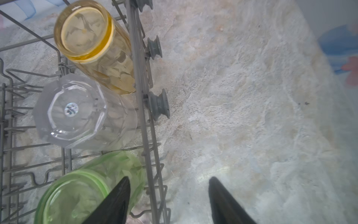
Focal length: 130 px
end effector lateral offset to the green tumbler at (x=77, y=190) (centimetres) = left: 7.8
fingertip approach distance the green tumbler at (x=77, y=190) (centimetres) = 0.7
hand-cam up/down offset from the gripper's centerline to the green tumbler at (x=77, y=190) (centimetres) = down: 1.7
